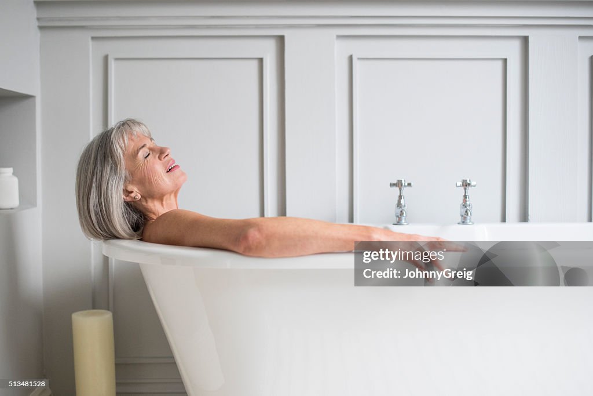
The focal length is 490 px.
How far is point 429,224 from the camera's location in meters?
1.68

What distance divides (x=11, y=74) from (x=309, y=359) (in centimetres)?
130

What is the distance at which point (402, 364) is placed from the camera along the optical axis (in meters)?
1.10

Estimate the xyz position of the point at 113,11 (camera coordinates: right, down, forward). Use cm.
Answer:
(-66, -67, 177)

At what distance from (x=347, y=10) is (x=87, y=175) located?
111cm

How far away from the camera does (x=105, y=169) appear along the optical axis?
3.83ft

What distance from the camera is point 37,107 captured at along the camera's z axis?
69.6 inches

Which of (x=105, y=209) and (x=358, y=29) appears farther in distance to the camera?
(x=358, y=29)

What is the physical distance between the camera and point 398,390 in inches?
44.0

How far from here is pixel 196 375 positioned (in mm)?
1182

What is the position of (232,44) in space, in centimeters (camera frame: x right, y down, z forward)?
(-23, -56, 181)

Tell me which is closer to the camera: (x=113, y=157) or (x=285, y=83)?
(x=113, y=157)

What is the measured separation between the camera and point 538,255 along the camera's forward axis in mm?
998

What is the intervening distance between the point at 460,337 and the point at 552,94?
1185 mm

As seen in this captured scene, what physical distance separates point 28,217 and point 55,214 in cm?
10

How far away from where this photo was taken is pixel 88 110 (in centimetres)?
179

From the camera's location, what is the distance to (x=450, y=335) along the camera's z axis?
109 cm

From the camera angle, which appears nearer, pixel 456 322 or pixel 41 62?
pixel 456 322

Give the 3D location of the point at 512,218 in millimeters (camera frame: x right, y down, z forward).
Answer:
(817, 79, 1863)

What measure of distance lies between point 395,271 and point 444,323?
0.62 ft

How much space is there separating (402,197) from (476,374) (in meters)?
0.74
